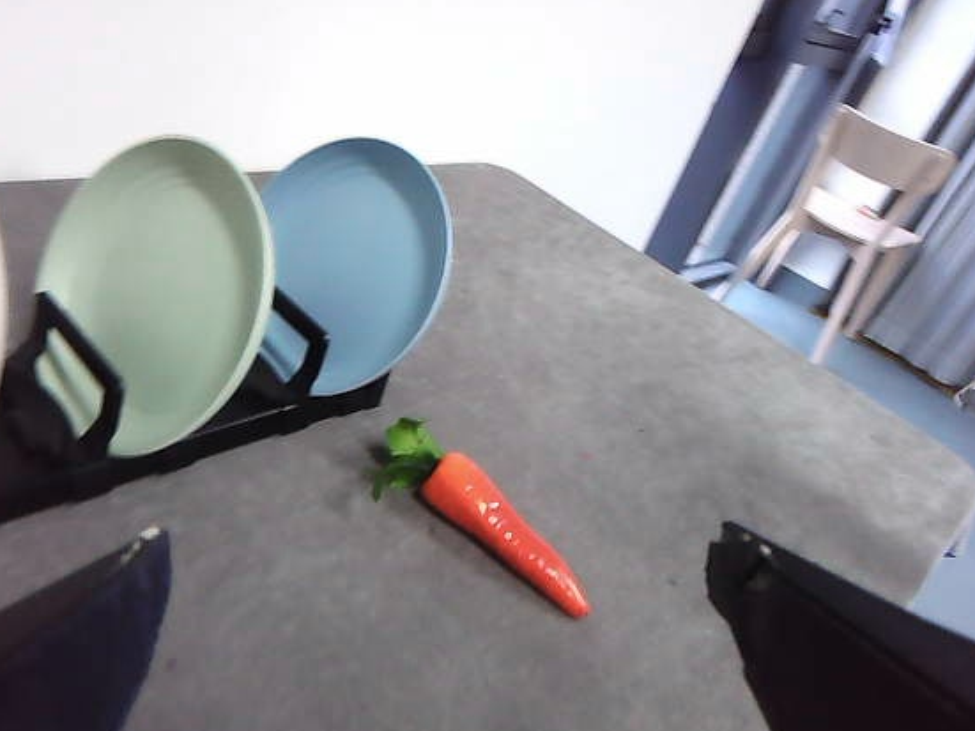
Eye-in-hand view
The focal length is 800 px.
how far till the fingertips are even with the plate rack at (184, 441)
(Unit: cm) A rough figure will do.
36 centimeters along the approach axis.
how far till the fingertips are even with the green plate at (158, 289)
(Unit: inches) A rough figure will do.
16 inches.
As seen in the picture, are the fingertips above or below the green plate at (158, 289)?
The fingertips appear below the green plate at (158, 289) in the picture.
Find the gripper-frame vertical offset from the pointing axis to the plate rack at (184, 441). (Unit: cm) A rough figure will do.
In the tool frame, the vertical correction needed to align with the plate rack at (184, 441) is 14 centimeters down.
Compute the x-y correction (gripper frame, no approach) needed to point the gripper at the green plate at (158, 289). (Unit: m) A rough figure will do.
The in-plane displacement from the gripper axis to the green plate at (158, 289) amounts to 0.19 meters to the left and 0.05 meters down.
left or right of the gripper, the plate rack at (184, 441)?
Pretty sure it's left.
